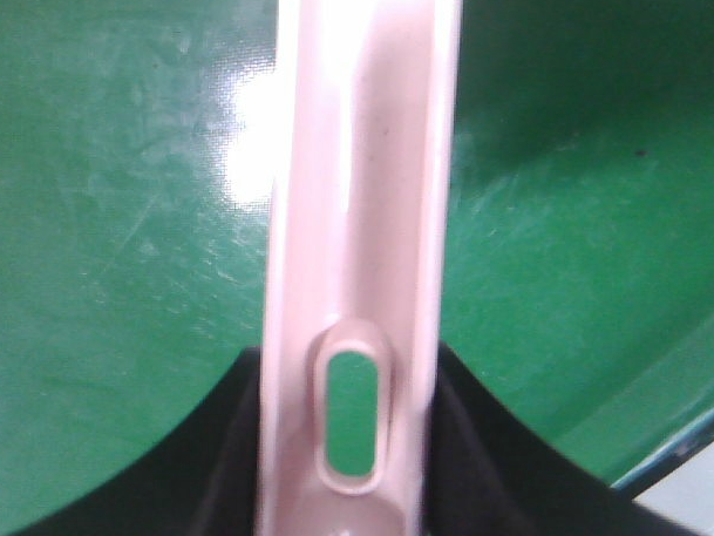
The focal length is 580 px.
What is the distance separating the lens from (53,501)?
0.322 metres

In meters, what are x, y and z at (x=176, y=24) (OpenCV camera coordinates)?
(-0.060, -0.081, 0.190)

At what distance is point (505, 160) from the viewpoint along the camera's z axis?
19.6 centimetres

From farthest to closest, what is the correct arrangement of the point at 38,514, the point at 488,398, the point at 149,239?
the point at 38,514 → the point at 149,239 → the point at 488,398

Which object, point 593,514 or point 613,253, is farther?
point 613,253

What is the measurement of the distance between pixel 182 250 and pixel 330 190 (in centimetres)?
12.9

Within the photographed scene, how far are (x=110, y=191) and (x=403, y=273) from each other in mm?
158

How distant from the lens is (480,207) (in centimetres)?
20.4

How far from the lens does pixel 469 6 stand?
0.174 m

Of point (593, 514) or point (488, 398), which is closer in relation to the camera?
point (593, 514)

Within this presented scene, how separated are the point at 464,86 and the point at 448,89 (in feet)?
0.282

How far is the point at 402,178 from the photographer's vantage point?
11.3 centimetres

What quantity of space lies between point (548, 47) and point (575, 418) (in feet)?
0.475

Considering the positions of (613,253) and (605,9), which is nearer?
(605,9)

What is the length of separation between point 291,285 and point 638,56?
13.5 centimetres

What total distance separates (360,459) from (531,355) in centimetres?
7.7

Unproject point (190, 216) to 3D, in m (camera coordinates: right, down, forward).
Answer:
(-0.065, -0.020, 0.224)

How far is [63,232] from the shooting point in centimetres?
23.7

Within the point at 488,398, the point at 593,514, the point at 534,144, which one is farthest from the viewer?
the point at 534,144

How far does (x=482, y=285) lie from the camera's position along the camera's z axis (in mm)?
219

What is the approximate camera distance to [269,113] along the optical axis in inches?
7.84

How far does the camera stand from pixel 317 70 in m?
0.112

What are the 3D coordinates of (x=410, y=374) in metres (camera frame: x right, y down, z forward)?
(0.009, 0.018, 0.102)
